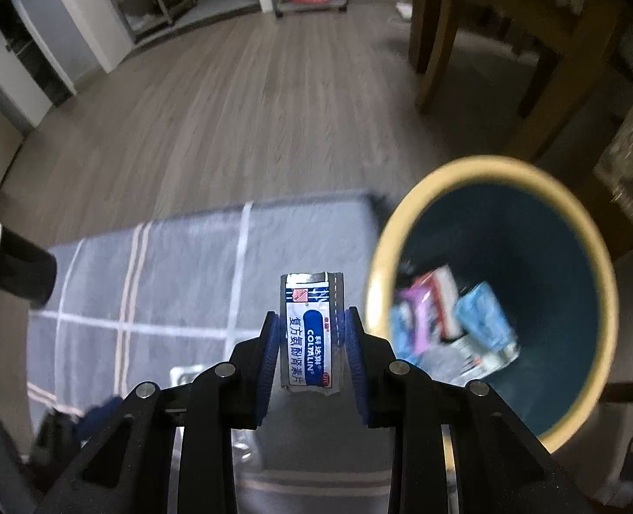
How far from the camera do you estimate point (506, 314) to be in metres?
0.294

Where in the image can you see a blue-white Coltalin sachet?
(311, 340)

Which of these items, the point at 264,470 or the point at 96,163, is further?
the point at 96,163

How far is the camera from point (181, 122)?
0.652m

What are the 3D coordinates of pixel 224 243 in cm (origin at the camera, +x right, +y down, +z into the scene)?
(-8.1, -1.2, 22.8)

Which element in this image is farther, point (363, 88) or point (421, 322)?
point (363, 88)

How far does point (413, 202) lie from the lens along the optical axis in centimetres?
18.6

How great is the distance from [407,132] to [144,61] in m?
1.461

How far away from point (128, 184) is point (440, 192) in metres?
0.752

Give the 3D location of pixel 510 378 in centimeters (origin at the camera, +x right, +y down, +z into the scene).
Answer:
(24.8, 15.7, 25.1)

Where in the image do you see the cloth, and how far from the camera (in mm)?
(146, 296), 221 mm

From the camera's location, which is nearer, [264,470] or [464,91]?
[264,470]

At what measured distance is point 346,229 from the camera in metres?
0.219

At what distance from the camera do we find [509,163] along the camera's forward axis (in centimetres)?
18.8

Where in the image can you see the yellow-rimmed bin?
[592, 243]

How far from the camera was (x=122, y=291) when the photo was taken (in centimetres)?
22.6

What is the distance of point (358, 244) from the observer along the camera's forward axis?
213mm

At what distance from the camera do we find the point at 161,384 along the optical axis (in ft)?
0.629

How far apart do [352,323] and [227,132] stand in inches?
25.43

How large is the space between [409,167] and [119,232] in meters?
0.519
